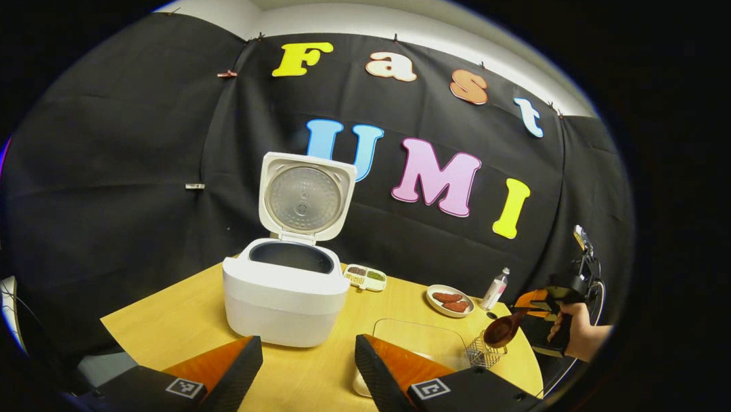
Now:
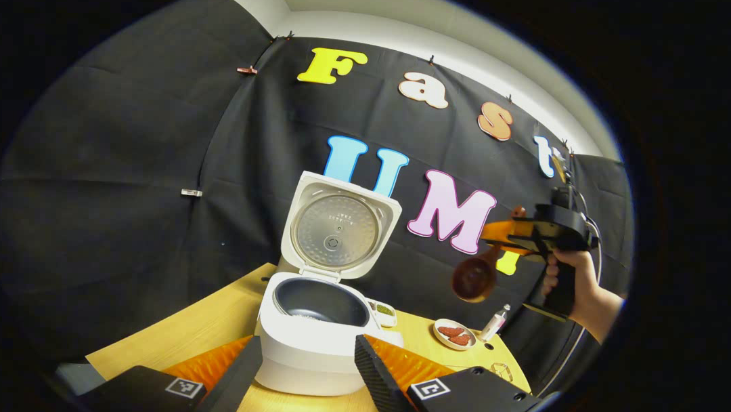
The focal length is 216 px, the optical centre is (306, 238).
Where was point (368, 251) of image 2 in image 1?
[335, 212]
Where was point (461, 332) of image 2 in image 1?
[459, 299]
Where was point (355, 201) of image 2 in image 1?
[313, 170]
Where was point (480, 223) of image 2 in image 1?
[467, 184]
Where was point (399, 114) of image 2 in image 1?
[370, 92]
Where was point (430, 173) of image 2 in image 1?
[406, 141]
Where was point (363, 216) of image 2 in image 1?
[323, 181]
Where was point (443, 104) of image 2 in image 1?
[411, 76]
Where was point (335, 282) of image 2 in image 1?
[308, 244]
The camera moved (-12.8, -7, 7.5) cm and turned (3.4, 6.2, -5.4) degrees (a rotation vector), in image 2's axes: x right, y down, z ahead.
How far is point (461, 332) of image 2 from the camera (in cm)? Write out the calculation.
Same point in image 1: (459, 299)
Lens distortion: too large to triangulate
Estimated depth ≈ 61.5 cm
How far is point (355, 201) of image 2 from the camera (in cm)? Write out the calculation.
Same point in image 1: (313, 170)
Lens distortion: too large to triangulate
Estimated depth ≈ 44.7 cm
